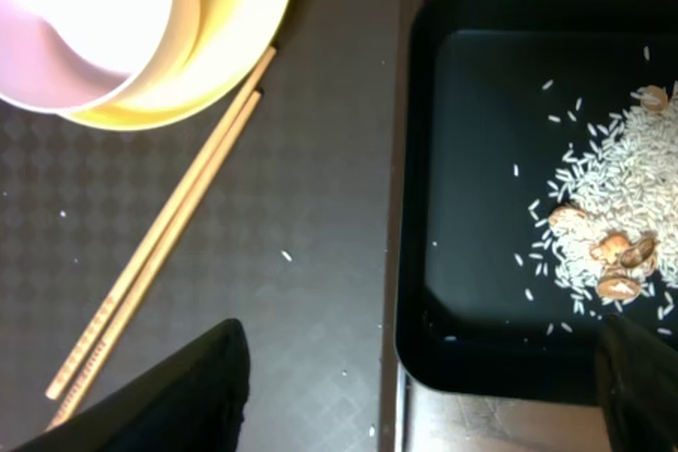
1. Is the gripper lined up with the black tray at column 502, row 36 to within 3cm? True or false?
False
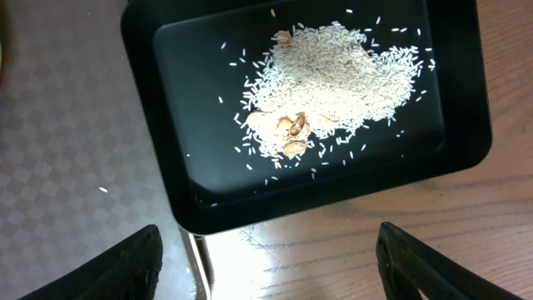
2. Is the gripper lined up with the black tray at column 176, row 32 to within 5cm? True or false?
False
